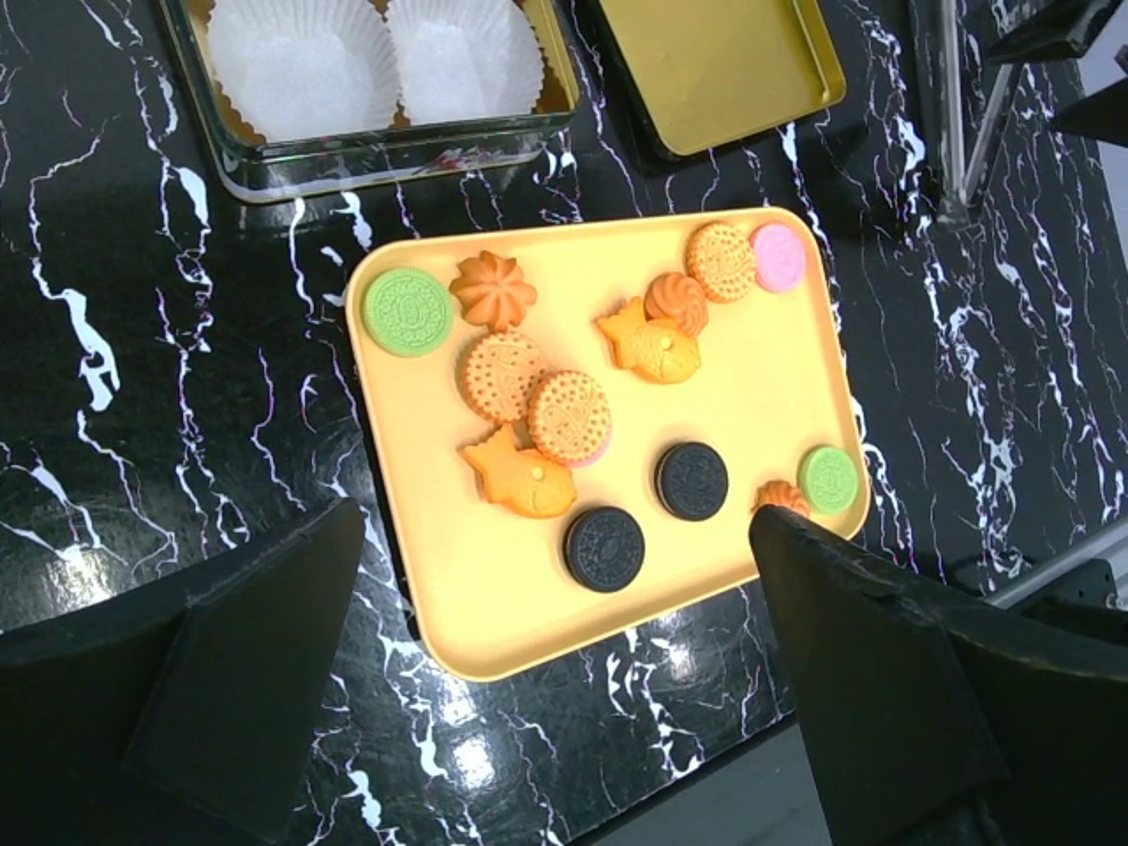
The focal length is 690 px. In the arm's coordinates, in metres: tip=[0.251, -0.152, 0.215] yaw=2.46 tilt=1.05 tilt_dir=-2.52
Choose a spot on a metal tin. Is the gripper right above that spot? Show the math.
Metal tin: at (259, 171)
Going straight down, the gripper lands at: (385, 512)
Gap right in the image ≈ -0.064 m
Gap up in the image ≈ 0.147 m
Image right, in the arm's axes = (cos(yaw), sin(yaw)) = (cos(2.46), sin(2.46)) = (-0.777, 0.630)
Image up, in the arm's axes = (-sin(yaw), cos(yaw)) = (-0.630, -0.777)
Move = gap right * image right + gap up * image up = -0.064 * (-0.777, 0.630) + 0.147 * (-0.630, -0.777) = (-0.043, -0.155) m
Goal = tip + move = (0.251, -0.152) + (-0.043, -0.155) = (0.208, -0.307) m
Distance to move = sqrt((-0.043)^2 + (-0.155)^2) = 0.161 m
Lined up (within 0.02 m)? 0.161 >= 0.02, so no
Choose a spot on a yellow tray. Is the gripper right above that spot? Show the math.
Yellow tray: at (503, 608)
Going straight down, the gripper lands at: (385, 512)
Gap right in the image ≈ 0.063 m
Gap up in the image ≈ -0.048 m
Image right, in the arm's axes = (cos(yaw), sin(yaw)) = (cos(2.46), sin(2.46)) = (-0.777, 0.630)
Image up, in the arm's axes = (-sin(yaw), cos(yaw)) = (-0.630, -0.777)
Move = gap right * image right + gap up * image up = 0.063 * (-0.777, 0.630) + (-0.048) * (-0.630, -0.777) = (-0.019, 0.077) m
Goal = tip + move = (0.251, -0.152) + (-0.019, 0.077) = (0.232, -0.075) m
Distance to move = sqrt((-0.019)^2 + 0.077^2) = 0.079 m
Lined up (within 0.02 m)? 0.079 >= 0.02, so no
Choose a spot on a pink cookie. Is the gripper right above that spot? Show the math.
Pink cookie: at (781, 256)
Going straight down, the gripper lands at: (385, 512)
Gap right in the image ≈ 0.243 m
Gap up in the image ≈ 0.167 m
Image right, in the arm's axes = (cos(yaw), sin(yaw)) = (cos(2.46), sin(2.46)) = (-0.777, 0.630)
Image up, in the arm's axes = (-sin(yaw), cos(yaw)) = (-0.630, -0.777)
Move = gap right * image right + gap up * image up = 0.243 * (-0.777, 0.630) + 0.167 * (-0.630, -0.777) = (-0.294, 0.023) m
Goal = tip + move = (0.251, -0.152) + (-0.294, 0.023) = (-0.043, -0.129) m
Distance to move = sqrt((-0.294)^2 + 0.023^2) = 0.295 m
Lined up (within 0.02 m)? 0.295 >= 0.02, so no
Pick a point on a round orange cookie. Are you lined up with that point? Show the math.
Round orange cookie: at (718, 256)
Going straight down, the gripper lands at: (385, 512)
Gap right in the image ≈ 0.191 m
Gap up in the image ≈ 0.157 m
Image right, in the arm's axes = (cos(yaw), sin(yaw)) = (cos(2.46), sin(2.46)) = (-0.777, 0.630)
Image up, in the arm's axes = (-sin(yaw), cos(yaw)) = (-0.630, -0.777)
Move = gap right * image right + gap up * image up = 0.191 * (-0.777, 0.630) + 0.157 * (-0.630, -0.777) = (-0.247, -0.002) m
Goal = tip + move = (0.251, -0.152) + (-0.247, -0.002) = (0.004, -0.154) m
Distance to move = sqrt((-0.247)^2 + (-0.002)^2) = 0.247 m
Lined up (within 0.02 m)? 0.247 >= 0.02, so no
